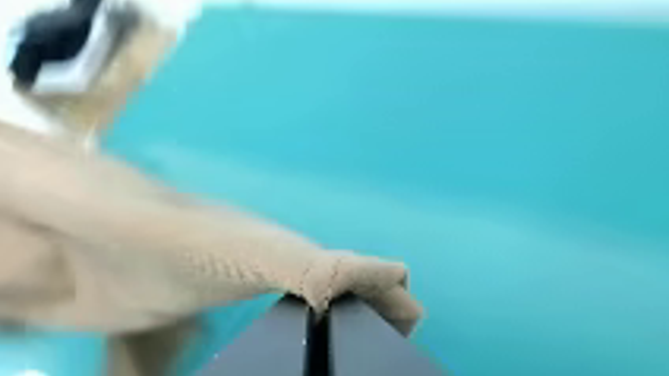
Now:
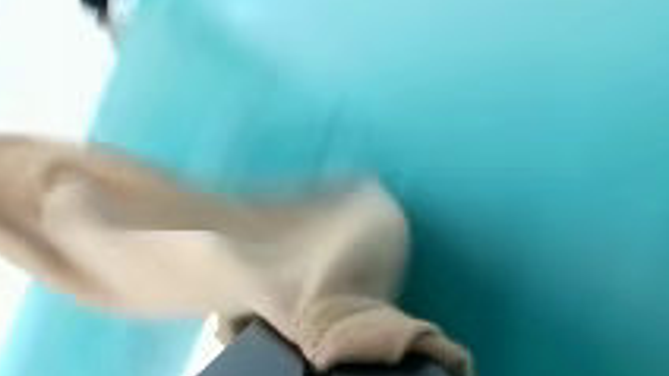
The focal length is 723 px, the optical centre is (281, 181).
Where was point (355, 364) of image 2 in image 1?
on the gripper
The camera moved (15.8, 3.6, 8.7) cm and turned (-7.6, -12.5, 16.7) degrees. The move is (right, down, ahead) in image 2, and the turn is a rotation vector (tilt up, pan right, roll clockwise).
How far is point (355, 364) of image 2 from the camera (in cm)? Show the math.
In image 1: it moves with the camera, so can't triangulate
Depth by eye ≈ 14.4 cm
